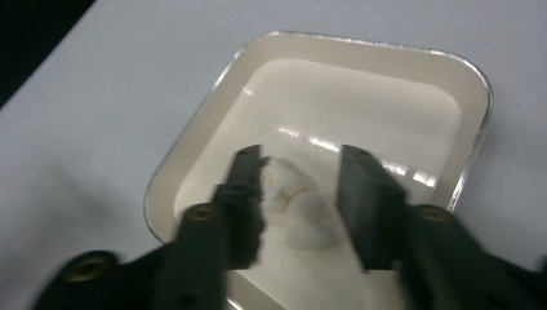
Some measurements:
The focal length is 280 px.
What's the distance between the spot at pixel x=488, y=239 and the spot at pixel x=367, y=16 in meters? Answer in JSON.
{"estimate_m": 0.152}

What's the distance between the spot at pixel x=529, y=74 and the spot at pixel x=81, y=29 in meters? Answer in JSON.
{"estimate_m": 0.468}

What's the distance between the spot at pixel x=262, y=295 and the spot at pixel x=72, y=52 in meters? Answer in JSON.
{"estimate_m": 0.384}

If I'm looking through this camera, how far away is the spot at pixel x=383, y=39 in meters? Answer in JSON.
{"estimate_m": 0.177}

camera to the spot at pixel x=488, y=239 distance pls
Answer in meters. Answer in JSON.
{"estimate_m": 0.114}

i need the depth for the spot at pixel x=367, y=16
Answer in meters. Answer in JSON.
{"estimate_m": 0.190}

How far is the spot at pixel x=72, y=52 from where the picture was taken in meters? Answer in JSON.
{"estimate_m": 0.352}

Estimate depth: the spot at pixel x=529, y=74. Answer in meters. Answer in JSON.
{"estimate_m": 0.135}

